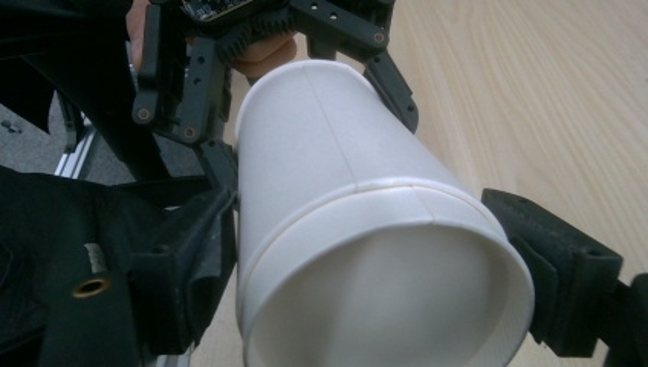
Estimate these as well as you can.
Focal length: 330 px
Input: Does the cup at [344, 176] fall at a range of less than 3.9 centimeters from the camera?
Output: no
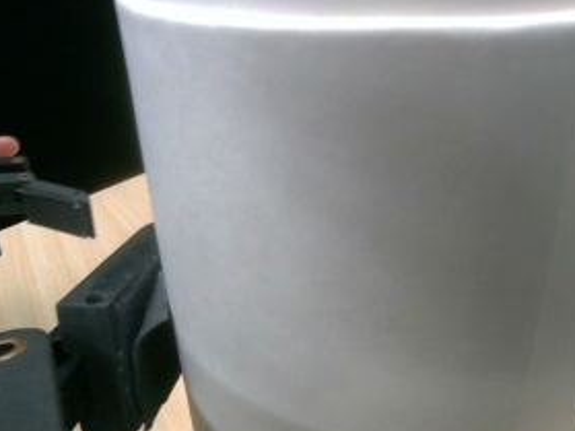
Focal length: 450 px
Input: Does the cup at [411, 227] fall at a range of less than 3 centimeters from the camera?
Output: no
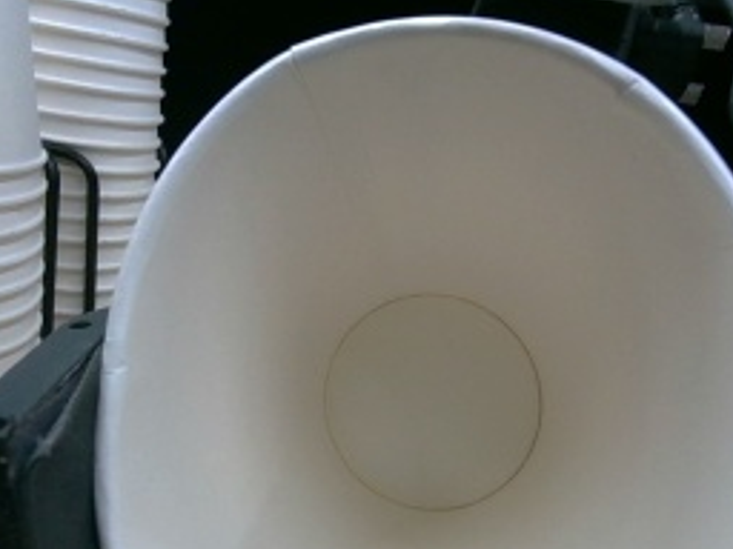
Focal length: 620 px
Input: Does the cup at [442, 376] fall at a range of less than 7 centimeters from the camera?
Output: no
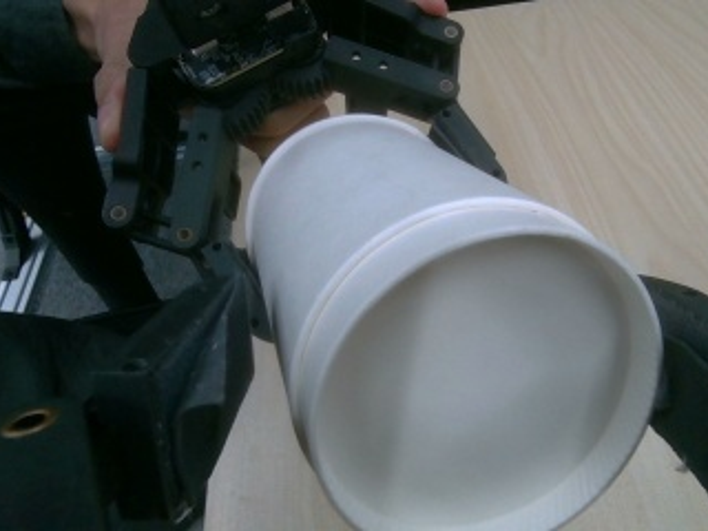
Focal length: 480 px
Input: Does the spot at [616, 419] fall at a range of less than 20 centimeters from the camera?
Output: yes
